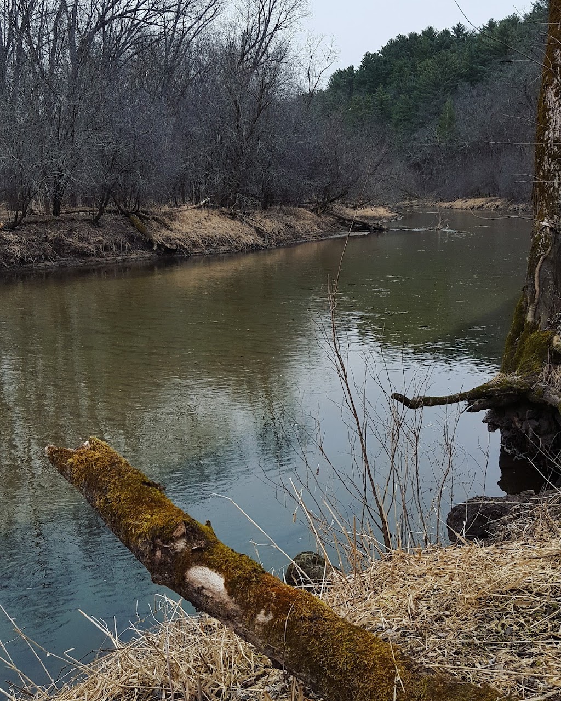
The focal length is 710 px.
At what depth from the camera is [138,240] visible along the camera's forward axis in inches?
985

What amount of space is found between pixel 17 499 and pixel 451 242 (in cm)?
2433

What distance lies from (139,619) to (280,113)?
31.8 m

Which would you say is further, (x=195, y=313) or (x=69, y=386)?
(x=195, y=313)

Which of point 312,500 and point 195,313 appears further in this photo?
point 195,313

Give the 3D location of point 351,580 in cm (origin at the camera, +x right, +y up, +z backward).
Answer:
(32, -102, -315)

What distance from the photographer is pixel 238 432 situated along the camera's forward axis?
7.67 m

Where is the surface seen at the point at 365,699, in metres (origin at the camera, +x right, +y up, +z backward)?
(0.23, -0.93, -1.89)

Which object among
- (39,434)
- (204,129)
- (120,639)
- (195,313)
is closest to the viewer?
(120,639)

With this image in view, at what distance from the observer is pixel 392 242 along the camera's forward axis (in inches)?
1149

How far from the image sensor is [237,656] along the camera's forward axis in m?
2.49

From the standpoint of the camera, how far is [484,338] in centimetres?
1182

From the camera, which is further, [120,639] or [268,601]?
[120,639]

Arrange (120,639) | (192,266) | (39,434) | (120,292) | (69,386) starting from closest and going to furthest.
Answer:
(120,639), (39,434), (69,386), (120,292), (192,266)

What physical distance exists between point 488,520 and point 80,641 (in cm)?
253

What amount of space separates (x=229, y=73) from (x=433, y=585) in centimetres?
3116

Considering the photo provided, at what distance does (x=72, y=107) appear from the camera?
22.5 meters

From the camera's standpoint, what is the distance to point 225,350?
443 inches

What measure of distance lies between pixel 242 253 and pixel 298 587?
23.9 meters

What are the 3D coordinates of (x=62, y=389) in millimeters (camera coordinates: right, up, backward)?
(-2844, -503, -9227)

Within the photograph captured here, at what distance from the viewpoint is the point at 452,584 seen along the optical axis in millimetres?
2748

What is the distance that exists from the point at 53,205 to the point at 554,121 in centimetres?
1938

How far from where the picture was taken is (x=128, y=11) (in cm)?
3475
